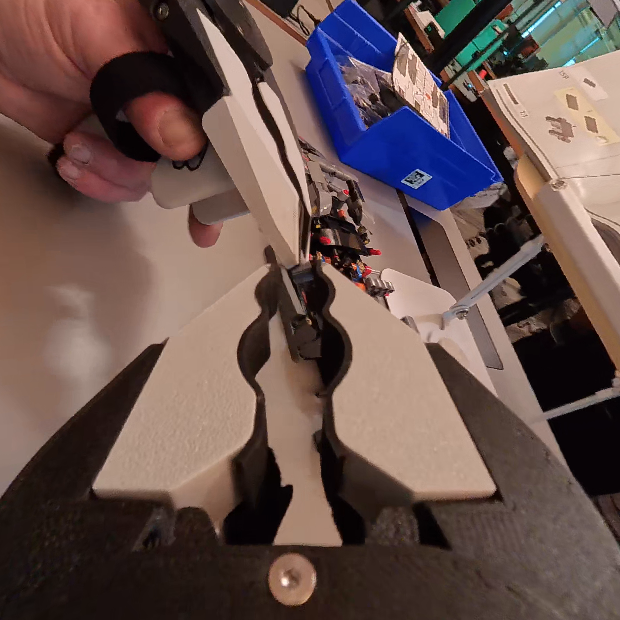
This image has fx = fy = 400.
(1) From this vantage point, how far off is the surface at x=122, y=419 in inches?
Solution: 2.9
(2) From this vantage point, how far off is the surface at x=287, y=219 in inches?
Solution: 5.9
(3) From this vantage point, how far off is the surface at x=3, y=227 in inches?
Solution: 7.9
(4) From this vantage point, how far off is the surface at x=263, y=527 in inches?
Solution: 8.6
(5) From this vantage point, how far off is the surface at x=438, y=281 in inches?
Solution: 21.3
